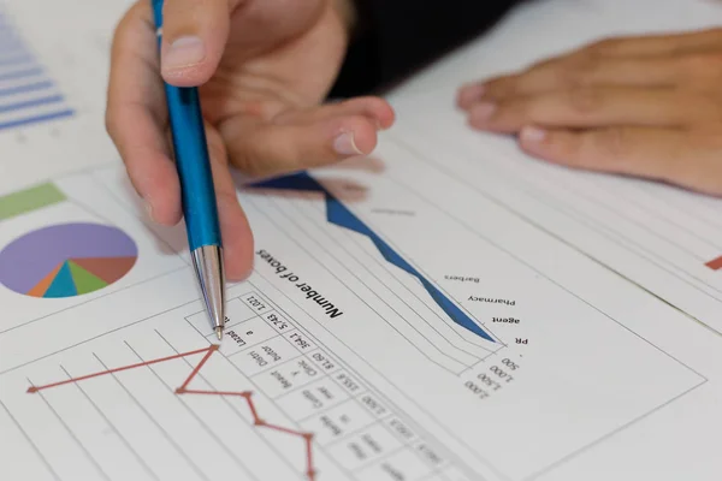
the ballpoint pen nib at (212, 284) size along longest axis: 2.7 centimetres
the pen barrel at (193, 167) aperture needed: 1.0 centimetres
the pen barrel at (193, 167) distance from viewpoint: 33.4 centimetres
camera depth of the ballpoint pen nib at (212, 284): 31.4 centimetres
